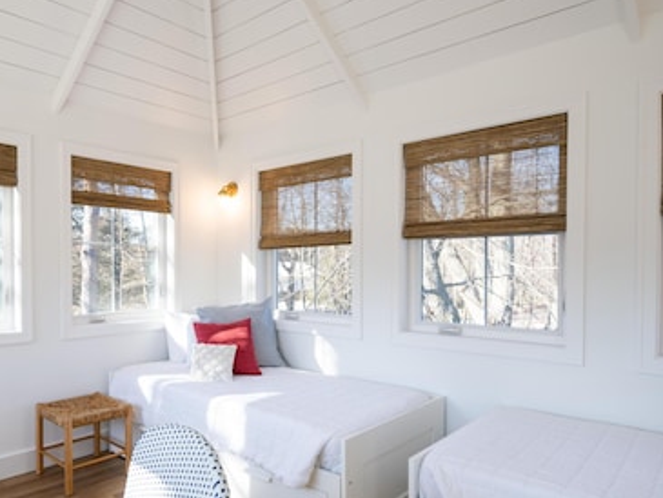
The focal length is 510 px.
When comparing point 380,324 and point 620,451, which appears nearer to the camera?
point 620,451

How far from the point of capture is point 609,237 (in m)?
2.70

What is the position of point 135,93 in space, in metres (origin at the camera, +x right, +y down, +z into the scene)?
(-1.35, -1.06, 3.41)

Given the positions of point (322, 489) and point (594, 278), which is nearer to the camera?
point (322, 489)

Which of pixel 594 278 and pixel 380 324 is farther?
pixel 380 324

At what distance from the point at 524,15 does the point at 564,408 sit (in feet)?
6.29

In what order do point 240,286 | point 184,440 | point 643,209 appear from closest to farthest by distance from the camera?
point 184,440, point 643,209, point 240,286

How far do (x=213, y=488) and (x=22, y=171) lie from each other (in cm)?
265

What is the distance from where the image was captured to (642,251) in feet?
8.58

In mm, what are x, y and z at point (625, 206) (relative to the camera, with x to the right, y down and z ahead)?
(1296, -177, 2671)

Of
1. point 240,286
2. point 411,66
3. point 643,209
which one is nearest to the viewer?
point 643,209

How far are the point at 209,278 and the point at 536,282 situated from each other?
2.32m

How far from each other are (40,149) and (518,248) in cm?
287

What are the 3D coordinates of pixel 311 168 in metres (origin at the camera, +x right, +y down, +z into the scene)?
(-0.17, -0.55, 3.66)

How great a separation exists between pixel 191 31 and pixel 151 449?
2881 mm

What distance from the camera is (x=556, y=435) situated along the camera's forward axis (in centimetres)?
236

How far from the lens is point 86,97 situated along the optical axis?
3.20 m

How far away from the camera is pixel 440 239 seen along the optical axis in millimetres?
3259

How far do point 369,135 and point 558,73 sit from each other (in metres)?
1.03

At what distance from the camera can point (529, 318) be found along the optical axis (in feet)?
9.82

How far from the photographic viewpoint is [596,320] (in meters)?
2.70

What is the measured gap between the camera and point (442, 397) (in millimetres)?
2997

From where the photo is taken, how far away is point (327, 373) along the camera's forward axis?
3.46m
